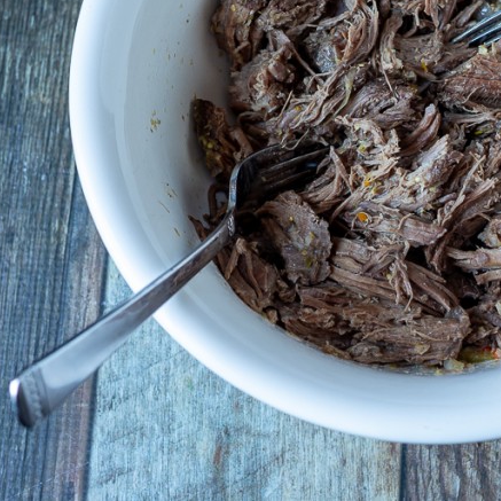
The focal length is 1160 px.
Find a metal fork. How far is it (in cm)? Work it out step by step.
Position in the image: (146, 302)
Opposite edges: (16, 414), (322, 147)
Size in pixels = √((322 - 16)² + (414 - 147)²) = 406 px
Real size ≈ 13.2 cm
Depth = focal length · real size / size in pixels = 1160 · 13.2 / 406 = 37.7 cm
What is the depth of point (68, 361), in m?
0.359
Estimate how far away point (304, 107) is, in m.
0.465
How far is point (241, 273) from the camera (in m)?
0.443
